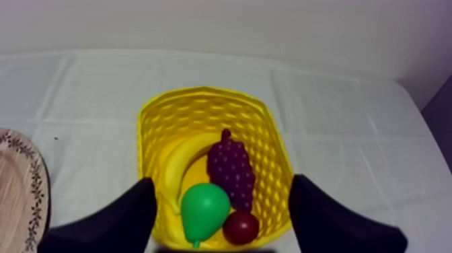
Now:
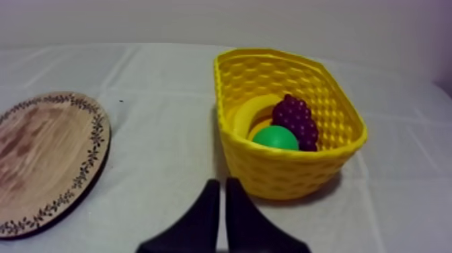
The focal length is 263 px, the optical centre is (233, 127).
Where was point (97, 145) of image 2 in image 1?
[39, 201]
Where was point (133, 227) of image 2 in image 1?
out of view
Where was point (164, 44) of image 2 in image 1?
[100, 51]
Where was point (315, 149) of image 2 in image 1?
[251, 200]
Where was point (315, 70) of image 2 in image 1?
[257, 108]
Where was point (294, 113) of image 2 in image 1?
[230, 162]
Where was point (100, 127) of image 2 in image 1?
[38, 178]
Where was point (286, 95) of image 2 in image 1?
[223, 132]
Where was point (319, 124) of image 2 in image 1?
[257, 168]
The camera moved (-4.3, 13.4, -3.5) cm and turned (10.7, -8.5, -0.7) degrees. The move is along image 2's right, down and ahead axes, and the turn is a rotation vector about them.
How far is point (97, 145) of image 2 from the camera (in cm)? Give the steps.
Same point in image 1: (39, 201)
Lens distortion: too large to triangulate
Depth ≈ 33.9 cm
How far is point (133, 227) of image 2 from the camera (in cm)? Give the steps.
Same point in image 1: out of view, so can't triangulate
Depth ≈ 27.0 cm
